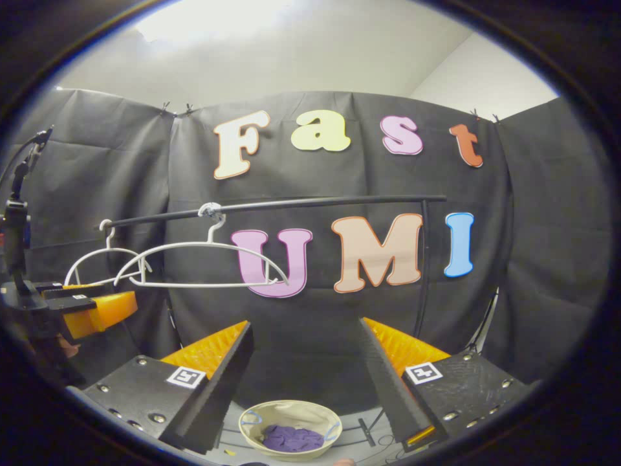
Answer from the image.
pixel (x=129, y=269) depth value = 57.7 centimeters
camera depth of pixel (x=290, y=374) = 70.4 centimeters
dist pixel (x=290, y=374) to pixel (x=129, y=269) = 85.1 centimeters
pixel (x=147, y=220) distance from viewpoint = 36.6 centimeters
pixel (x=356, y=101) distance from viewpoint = 75.9 centimeters
